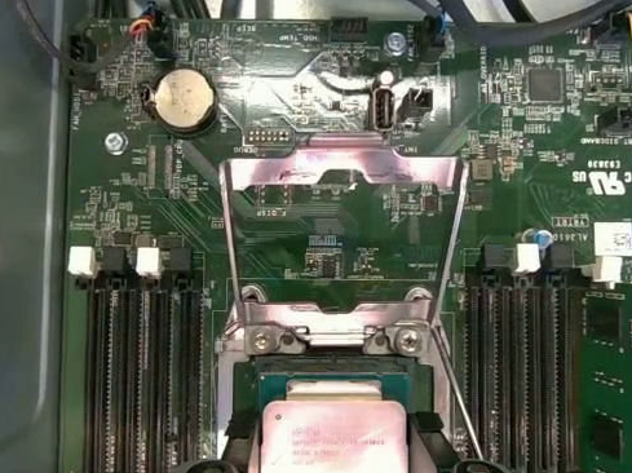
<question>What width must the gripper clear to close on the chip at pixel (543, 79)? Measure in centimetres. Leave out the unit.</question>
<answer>1.2</answer>
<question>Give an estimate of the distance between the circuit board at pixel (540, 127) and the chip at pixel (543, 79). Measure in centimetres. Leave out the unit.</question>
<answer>1.7</answer>
